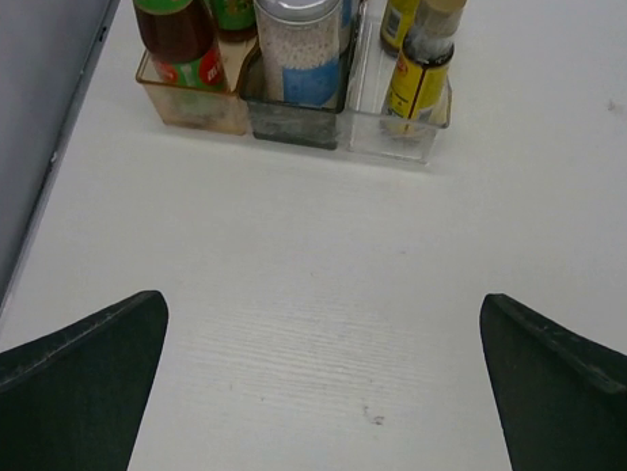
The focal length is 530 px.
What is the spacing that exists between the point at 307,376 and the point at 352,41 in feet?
0.923

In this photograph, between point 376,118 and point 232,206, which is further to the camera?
point 232,206

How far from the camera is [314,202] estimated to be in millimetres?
438

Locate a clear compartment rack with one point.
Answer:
(391, 140)

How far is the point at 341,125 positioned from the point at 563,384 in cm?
34.1

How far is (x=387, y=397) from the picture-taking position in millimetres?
382

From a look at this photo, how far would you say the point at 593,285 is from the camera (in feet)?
1.340

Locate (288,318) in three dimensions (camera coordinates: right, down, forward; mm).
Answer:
(-19, 63, 404)

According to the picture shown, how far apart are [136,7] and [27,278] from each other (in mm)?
222

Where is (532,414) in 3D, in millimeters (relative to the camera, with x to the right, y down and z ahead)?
(45, 37, 106)

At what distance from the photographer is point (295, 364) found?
0.392 m

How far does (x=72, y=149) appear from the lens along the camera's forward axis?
460mm

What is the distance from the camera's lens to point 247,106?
1.344 ft

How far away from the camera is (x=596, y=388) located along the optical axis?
0.259 feet

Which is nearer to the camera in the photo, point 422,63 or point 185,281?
point 422,63

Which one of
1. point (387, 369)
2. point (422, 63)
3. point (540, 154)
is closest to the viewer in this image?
point (422, 63)

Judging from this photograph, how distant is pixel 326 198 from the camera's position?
0.440 m

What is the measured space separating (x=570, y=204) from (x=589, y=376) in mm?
395
